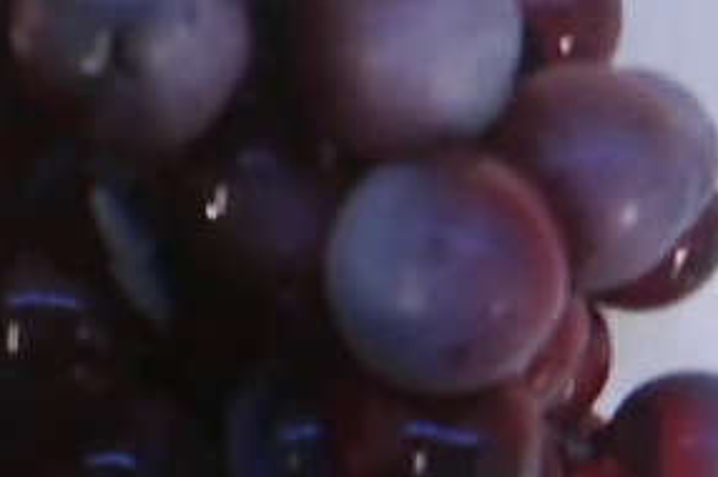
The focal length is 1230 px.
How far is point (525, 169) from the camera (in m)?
0.099
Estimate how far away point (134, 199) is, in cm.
10.7
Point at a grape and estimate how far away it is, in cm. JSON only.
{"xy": [445, 257], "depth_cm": 9.2}
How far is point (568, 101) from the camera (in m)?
0.099
